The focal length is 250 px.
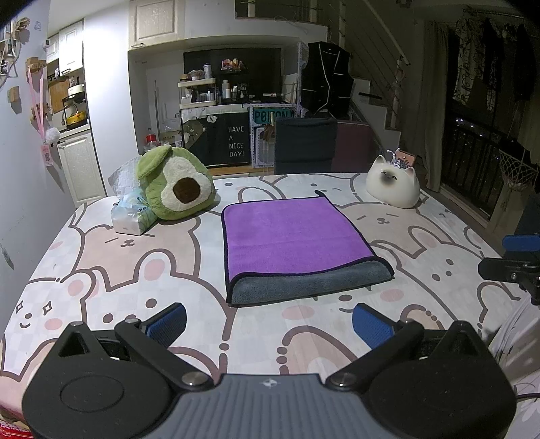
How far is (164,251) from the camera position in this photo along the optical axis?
0.492 m

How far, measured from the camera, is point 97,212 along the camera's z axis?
2.054 ft

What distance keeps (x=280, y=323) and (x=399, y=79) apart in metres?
2.666

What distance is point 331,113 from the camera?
1999 millimetres

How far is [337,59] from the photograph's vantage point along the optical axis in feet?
5.484

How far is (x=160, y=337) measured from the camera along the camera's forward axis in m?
0.108

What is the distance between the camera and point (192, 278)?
0.430 metres

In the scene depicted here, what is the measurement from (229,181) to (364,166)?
1839mm

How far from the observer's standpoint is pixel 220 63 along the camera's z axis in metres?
1.791

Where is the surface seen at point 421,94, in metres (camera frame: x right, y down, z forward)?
(1.909, -1.902, 2.309)

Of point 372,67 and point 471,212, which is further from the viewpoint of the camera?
point 471,212

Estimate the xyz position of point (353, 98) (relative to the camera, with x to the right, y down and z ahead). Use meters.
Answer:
(0.784, -1.367, 1.954)

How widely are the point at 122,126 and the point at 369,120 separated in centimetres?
229.5

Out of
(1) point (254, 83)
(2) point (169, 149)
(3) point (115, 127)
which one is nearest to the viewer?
(2) point (169, 149)

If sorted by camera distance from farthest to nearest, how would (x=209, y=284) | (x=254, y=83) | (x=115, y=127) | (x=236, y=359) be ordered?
(x=254, y=83), (x=115, y=127), (x=209, y=284), (x=236, y=359)

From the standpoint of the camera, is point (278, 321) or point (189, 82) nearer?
point (278, 321)

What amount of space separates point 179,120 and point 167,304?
91.38 inches

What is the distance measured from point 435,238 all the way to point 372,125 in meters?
2.085

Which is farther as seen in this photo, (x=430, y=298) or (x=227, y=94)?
(x=227, y=94)

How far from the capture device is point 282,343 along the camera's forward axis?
0.332 metres

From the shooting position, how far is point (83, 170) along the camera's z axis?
1871mm

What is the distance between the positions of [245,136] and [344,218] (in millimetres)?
1839

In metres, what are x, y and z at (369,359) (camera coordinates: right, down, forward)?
(0.031, 0.035, 0.069)
